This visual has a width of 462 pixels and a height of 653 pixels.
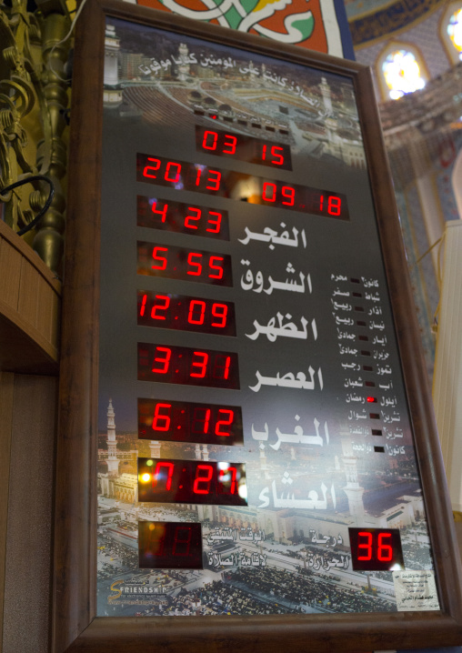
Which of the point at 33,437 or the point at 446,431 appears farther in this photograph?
the point at 446,431

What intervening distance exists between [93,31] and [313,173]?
0.84 m

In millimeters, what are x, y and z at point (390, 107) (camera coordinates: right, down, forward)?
(1597, -2189, 7340)

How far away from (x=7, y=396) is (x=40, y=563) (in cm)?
41

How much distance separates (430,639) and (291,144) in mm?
1580

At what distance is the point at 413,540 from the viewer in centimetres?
197

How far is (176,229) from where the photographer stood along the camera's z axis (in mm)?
2135

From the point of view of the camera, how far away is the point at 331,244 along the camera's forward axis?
234 centimetres

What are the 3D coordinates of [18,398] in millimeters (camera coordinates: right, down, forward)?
(-532, 181, 1838)

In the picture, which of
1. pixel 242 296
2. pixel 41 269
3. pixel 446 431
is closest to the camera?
pixel 41 269

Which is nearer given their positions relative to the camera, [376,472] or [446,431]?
[376,472]

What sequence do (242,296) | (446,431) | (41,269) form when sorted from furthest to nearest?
(446,431) → (242,296) → (41,269)

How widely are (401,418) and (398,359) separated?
7.7 inches

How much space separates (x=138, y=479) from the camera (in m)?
1.74

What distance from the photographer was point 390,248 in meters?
2.40

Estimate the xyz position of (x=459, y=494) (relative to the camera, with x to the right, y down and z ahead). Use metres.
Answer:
(0.72, 0.53, 2.30)

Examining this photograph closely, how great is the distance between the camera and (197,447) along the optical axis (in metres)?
1.85

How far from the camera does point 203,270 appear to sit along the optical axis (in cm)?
211

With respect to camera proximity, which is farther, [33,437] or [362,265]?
[362,265]

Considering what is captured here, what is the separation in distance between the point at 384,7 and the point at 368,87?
5777mm

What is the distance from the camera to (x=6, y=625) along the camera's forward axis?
5.24 ft

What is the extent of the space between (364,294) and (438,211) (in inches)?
212

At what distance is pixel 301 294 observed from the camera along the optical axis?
2195 mm
